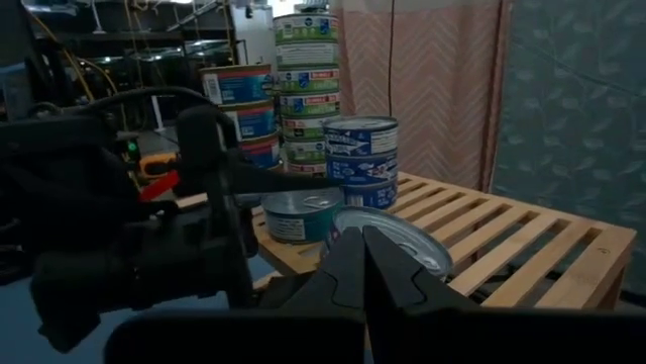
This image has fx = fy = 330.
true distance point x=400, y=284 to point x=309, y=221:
0.240 m
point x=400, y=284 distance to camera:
0.067 m
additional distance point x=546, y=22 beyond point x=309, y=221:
1.069 m
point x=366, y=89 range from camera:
1.698 m
